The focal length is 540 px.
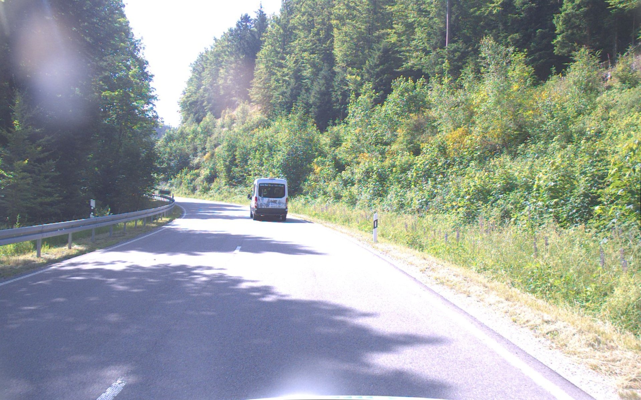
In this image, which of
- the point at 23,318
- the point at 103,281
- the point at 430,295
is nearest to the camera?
the point at 23,318

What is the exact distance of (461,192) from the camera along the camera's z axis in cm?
2213

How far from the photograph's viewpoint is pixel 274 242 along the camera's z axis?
1815 cm

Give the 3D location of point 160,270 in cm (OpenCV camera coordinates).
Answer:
(-348, 148, 1135)

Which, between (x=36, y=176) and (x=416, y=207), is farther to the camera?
(x=416, y=207)

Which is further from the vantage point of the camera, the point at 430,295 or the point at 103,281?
the point at 103,281

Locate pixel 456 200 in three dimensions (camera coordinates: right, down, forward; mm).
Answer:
(5589, 138, 22956)

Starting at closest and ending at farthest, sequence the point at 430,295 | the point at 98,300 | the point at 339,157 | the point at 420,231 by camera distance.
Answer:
the point at 98,300, the point at 430,295, the point at 420,231, the point at 339,157

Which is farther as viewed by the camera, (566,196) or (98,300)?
(566,196)

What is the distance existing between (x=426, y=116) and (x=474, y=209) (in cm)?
1790

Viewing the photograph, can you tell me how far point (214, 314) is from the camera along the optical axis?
711 cm

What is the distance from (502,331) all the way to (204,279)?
5.81 meters

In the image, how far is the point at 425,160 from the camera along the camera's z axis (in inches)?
1254

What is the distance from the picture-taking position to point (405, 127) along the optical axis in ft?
125

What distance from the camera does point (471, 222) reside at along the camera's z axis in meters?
20.3

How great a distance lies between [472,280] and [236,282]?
4.36 meters

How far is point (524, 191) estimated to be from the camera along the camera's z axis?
18030mm

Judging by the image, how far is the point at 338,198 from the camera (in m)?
44.2

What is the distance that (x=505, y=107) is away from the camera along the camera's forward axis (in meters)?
26.3

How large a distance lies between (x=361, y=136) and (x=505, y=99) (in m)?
22.3

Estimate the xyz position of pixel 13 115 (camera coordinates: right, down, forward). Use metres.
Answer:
(-12.60, -3.14, 21.77)

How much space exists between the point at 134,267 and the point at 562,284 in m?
8.62

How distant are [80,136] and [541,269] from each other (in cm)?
2191
